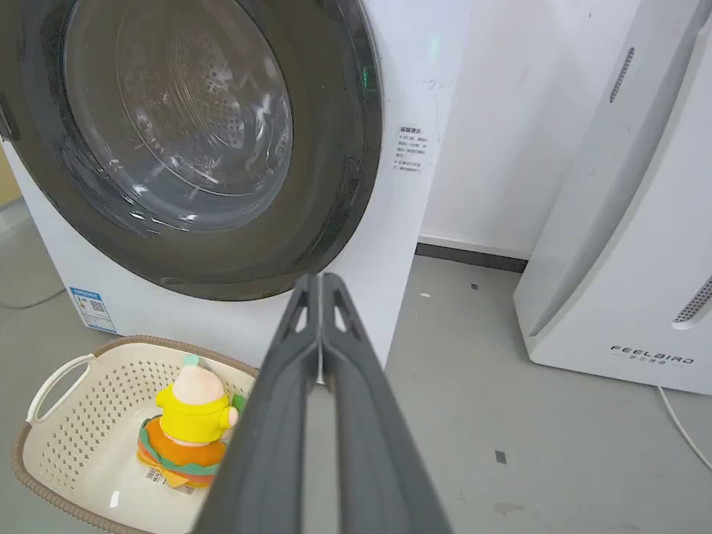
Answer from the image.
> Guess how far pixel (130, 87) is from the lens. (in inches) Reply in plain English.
Seen from the camera, pixel (130, 87) lies at a depth of 16.6 inches.
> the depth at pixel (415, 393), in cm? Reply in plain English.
In this image, the depth of pixel (415, 393) is roughly 70.8 centimeters.
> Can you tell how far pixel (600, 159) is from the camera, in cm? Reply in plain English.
Pixel (600, 159) sits 62.1 centimeters from the camera.
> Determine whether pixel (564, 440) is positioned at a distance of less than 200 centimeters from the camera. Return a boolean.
True
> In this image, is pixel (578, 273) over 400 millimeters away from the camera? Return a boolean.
True
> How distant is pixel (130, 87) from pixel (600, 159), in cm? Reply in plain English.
The direct distance between pixel (600, 159) and pixel (130, 87) works out to 70.0 centimeters.
